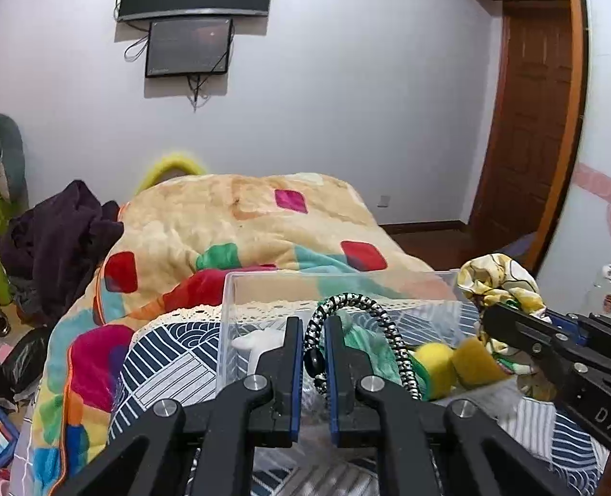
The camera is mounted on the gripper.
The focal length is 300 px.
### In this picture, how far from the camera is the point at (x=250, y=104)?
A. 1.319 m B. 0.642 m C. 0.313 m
A

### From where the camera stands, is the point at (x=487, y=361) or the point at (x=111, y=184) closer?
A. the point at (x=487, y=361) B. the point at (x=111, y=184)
A

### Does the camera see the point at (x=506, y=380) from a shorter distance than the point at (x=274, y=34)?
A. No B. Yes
B

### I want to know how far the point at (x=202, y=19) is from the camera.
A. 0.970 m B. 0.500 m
A

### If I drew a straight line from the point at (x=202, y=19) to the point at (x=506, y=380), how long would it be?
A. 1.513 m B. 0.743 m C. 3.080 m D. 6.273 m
A

